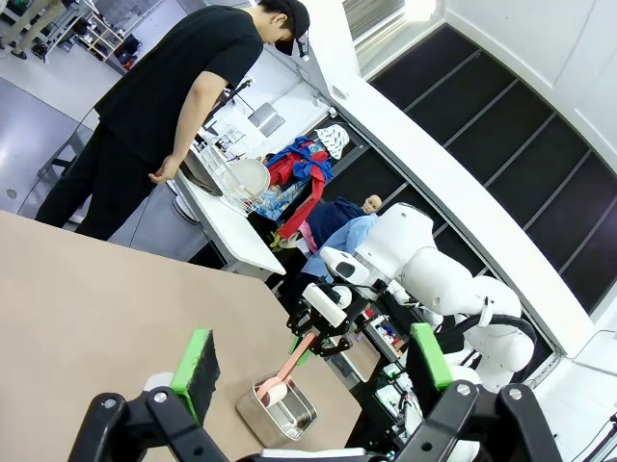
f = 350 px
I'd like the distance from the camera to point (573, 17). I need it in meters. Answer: 2.237 meters
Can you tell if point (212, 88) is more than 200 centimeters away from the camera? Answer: no
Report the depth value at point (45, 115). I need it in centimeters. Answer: 228.4 centimeters
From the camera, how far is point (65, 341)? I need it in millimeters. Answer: 344 millimeters
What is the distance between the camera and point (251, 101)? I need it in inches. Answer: 193.4 inches
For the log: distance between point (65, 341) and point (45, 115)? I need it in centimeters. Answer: 298.5 centimeters
